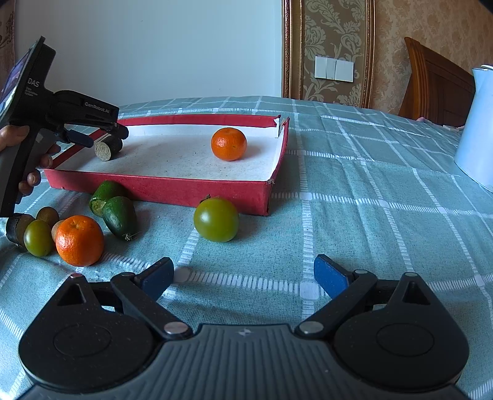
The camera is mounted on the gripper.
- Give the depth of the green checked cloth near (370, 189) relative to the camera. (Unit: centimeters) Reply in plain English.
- The range from the camera to the green checked cloth near (370, 189) is 23.7cm.
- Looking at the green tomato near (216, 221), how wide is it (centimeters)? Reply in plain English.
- The green tomato near (216, 221) measures 3.4cm across.
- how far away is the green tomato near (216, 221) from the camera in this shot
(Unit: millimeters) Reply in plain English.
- The green tomato near (216, 221) lies at roughly 166mm from the camera.
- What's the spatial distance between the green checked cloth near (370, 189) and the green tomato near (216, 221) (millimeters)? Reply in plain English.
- As the crow flies, the green checked cloth near (370, 189) to the green tomato near (216, 221) is 182mm.
